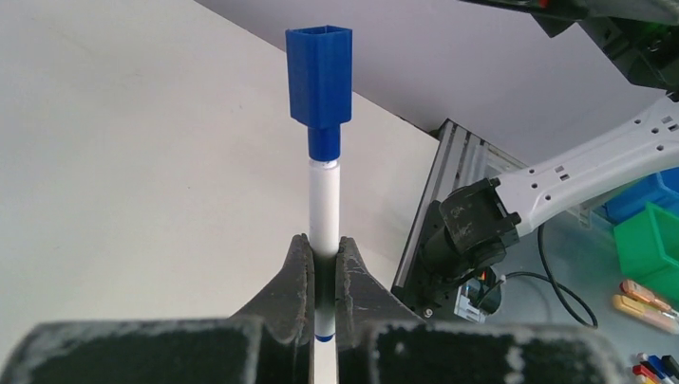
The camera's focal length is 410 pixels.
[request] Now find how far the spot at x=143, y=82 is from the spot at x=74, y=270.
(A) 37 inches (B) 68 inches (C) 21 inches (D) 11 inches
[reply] (D)
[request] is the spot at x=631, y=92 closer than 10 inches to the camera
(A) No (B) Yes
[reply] (A)
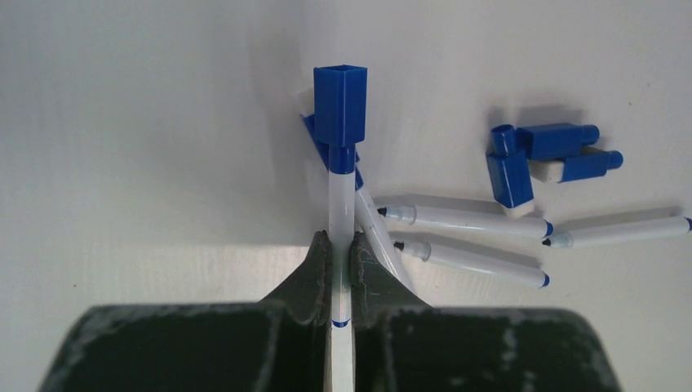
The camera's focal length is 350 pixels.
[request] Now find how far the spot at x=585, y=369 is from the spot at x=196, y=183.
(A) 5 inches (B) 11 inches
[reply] (A)
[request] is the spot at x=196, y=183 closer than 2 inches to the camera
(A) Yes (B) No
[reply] (B)
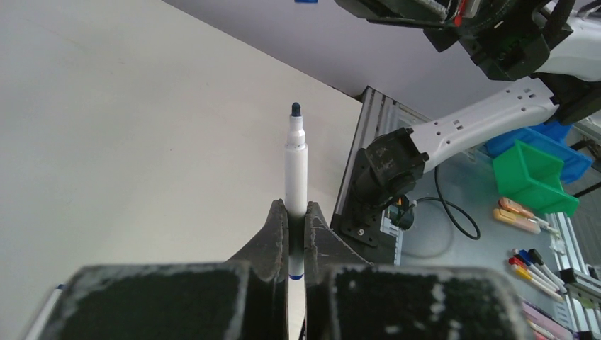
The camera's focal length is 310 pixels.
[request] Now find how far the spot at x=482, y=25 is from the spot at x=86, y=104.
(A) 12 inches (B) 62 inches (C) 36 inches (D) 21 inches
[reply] (D)
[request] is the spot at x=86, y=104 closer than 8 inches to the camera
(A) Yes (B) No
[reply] (B)
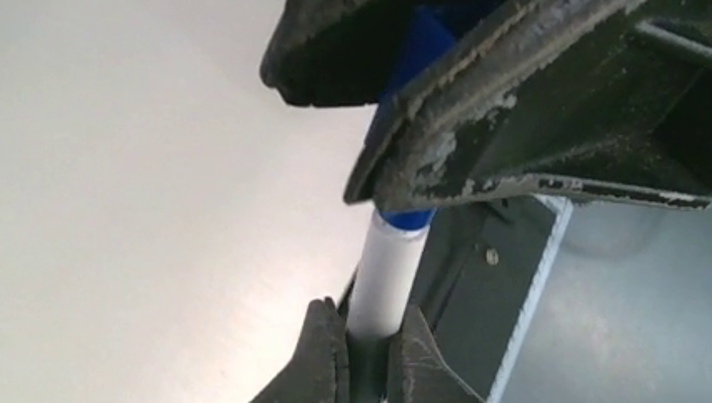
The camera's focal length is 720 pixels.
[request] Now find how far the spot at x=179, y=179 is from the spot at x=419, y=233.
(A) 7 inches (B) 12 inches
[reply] (B)
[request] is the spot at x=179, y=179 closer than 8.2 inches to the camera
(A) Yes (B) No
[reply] (B)
